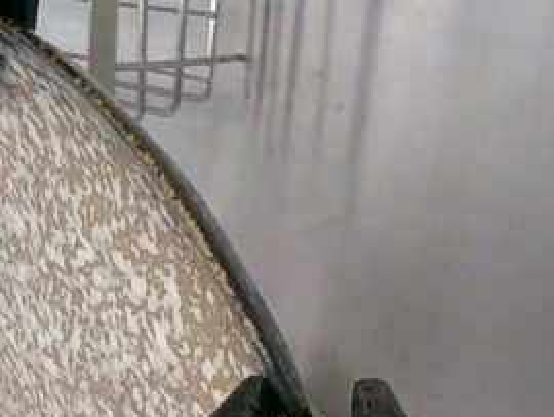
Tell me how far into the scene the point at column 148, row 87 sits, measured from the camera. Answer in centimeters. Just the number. 44.3
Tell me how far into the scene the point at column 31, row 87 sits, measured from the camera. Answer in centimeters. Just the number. 19.7
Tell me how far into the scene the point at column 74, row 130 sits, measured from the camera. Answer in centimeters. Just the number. 19.1
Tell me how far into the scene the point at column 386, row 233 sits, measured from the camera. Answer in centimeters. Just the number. 38.0
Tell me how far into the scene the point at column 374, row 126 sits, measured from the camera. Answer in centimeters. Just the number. 37.6
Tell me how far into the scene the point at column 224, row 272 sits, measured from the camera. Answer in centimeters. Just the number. 14.4
